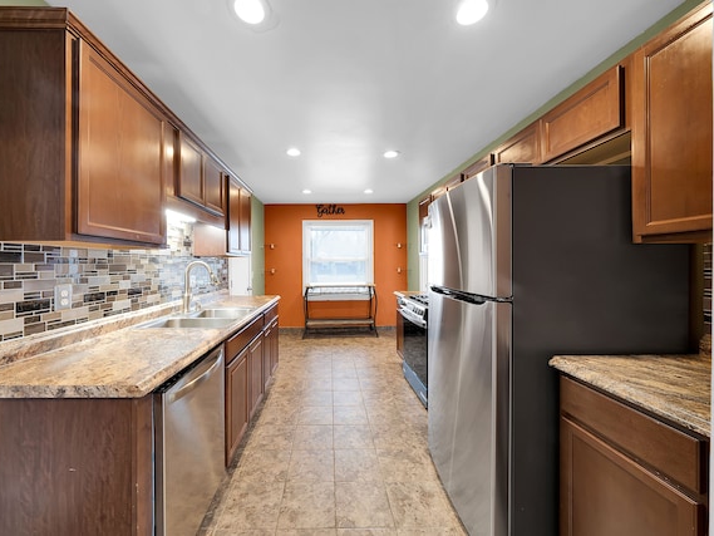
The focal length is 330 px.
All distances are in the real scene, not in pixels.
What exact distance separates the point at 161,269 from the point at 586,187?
8.67 feet

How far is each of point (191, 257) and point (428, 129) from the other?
234 cm

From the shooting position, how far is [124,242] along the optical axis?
148 cm

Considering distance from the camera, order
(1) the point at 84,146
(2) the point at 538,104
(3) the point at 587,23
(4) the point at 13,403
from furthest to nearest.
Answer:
(2) the point at 538,104
(3) the point at 587,23
(1) the point at 84,146
(4) the point at 13,403

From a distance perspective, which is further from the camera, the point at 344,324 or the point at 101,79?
the point at 344,324

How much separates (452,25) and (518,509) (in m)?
2.06

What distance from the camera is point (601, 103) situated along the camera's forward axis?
60.8 inches

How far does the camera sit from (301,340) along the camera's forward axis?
5165 mm

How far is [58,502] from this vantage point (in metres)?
1.01

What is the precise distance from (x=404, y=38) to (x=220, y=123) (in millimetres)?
1550

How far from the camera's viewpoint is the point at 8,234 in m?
1.13

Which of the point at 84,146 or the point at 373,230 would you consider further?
the point at 373,230

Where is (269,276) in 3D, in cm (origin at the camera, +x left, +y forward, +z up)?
(158, 578, -16)

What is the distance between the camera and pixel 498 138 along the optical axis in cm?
280

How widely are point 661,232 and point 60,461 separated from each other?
213 cm

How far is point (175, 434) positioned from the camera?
122 cm

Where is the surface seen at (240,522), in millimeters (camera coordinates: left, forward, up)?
(584, 1599, -1268)

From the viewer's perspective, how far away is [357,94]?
2.07 metres

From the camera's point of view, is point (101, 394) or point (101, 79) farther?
point (101, 79)

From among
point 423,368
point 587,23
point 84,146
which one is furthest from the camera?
point 423,368

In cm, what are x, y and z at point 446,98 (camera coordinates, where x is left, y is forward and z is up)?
(-58, 214, 110)

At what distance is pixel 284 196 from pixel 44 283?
3.95 meters

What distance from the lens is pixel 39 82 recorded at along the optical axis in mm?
1135
